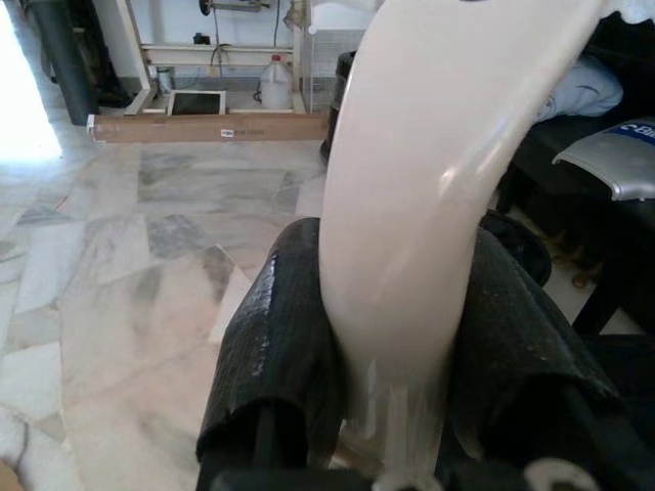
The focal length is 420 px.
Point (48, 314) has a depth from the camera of 0.952 metres.
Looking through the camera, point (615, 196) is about 0.626 metres away.
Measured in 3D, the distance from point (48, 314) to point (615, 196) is 1.153 metres.
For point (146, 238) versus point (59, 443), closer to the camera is point (59, 443).
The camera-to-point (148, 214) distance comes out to 1.273 metres.
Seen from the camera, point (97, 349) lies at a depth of 0.885 metres.
